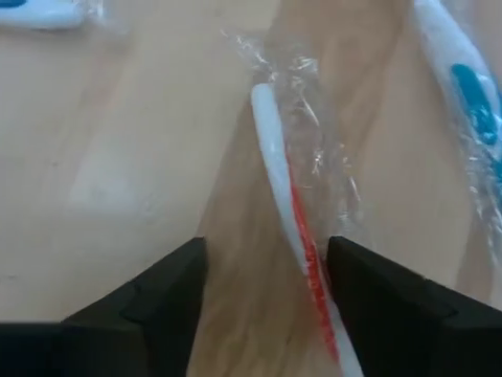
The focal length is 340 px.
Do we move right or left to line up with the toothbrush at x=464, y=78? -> It's right for the toothbrush at x=464, y=78.
